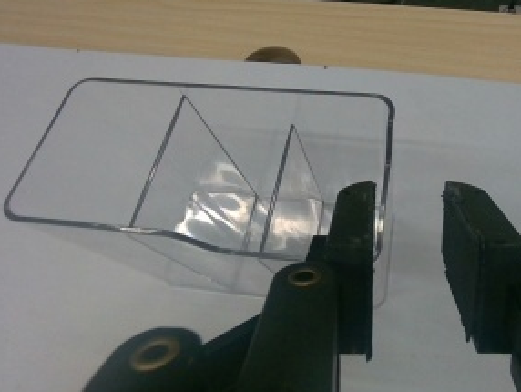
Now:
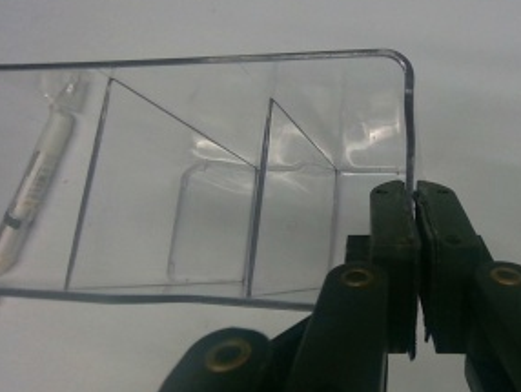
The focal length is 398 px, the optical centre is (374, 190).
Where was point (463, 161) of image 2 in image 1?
[61, 271]
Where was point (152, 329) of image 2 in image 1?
out of view
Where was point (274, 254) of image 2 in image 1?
out of view
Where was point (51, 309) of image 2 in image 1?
out of view
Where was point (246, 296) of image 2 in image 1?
out of view
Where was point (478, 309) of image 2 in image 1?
on the gripper
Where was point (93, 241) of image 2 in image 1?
out of view
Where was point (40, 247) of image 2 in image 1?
out of view
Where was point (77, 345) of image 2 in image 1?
out of view
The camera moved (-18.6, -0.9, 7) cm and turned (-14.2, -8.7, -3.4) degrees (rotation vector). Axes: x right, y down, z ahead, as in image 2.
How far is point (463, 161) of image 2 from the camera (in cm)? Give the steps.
In image 1: (61, 271)
Lens distortion: small
With the camera's turn undone = (61, 271) rotated by (14.2, 8.7, 3.4) degrees = (151, 153)
Parallax in x = 151 - 463 = -312 px
Pixels from centre = 151 - 374 = -223 px
Depth = (focal length * move right - pixels from centre * move ahead) / parallax = (398 * (-18.6) - (-223) * 7) / (-312) = (-7402.8 - (-1561)) / (-312) = -5841.8 / (-312) = 18.7 cm
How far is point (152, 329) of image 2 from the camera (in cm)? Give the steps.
In image 1: out of view, so can't triangulate
Depth by eye ~ 19.2 cm
